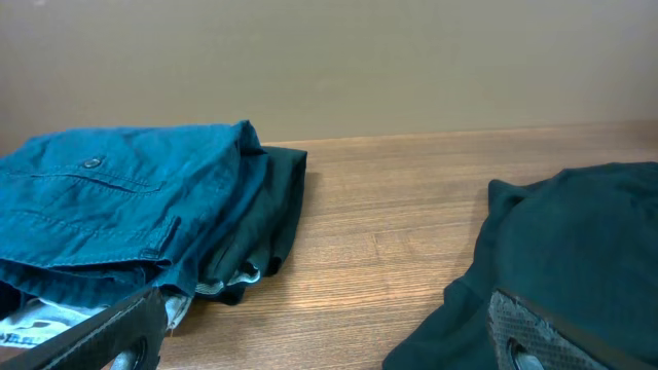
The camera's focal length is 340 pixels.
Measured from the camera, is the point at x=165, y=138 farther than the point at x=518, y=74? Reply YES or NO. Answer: NO
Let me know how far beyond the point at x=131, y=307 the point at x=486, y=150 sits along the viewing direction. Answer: around 0.47 meters
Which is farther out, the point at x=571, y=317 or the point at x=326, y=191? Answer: the point at x=326, y=191
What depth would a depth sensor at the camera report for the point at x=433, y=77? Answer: around 0.57 meters
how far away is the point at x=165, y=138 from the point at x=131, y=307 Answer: around 0.32 meters
